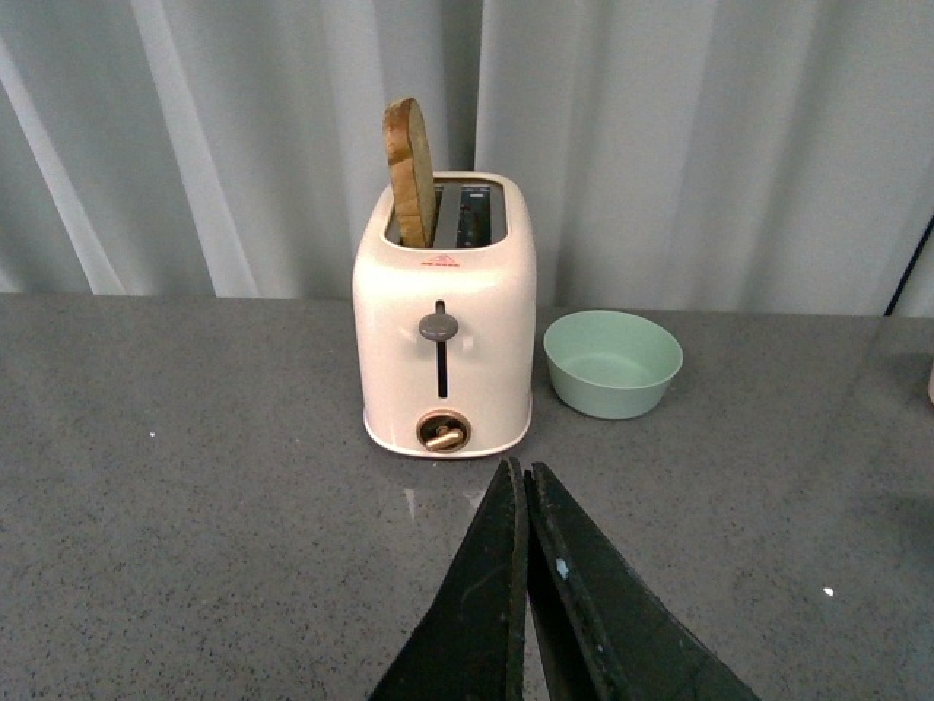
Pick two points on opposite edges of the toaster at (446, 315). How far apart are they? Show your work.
Physical span ≈ 12.2 cm
Edge pixels: (355, 315), (534, 315)
Span in the image = 534 − 355 = 179 px
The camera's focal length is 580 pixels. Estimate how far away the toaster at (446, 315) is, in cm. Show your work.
Distance = focal length × physical span / span in the image = 580 × 12.2 / 179 = 39.5 cm
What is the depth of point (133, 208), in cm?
63.3
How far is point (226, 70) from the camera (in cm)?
53.0
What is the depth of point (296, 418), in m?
0.503
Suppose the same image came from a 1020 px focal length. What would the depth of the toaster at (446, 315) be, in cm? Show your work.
Distance = focal length × physical span / span in the image = 1020 × 12.2 / 179 = 69.5 cm
